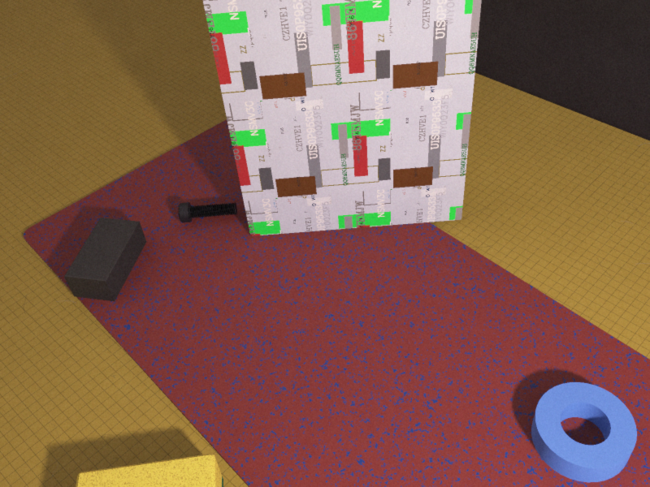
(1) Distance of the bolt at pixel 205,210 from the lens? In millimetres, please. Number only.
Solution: 653
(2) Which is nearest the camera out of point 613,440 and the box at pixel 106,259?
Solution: point 613,440
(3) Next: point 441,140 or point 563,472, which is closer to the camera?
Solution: point 563,472
